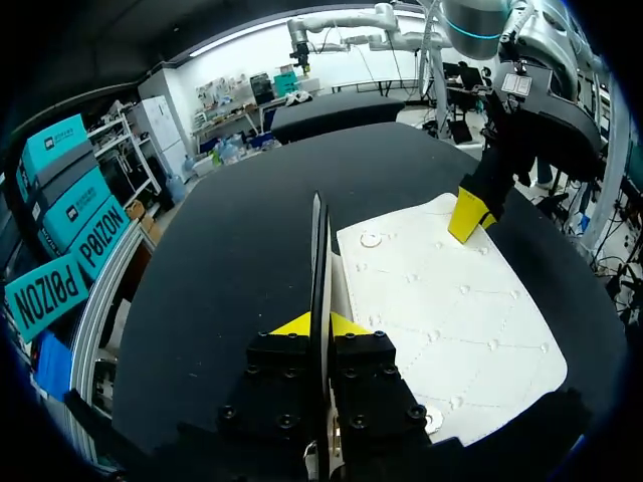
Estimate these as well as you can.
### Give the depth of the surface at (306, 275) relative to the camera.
The camera is 23 cm from the surface at (306, 275).

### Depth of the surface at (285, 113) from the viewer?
Estimated at 124 cm.

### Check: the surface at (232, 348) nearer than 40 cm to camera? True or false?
True.

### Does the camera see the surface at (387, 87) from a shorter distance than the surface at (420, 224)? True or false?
False.

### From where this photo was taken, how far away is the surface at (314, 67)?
Somewhere near 330 cm.

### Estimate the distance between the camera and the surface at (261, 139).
Close to 357 cm.

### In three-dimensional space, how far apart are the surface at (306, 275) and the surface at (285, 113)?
approx 136 cm

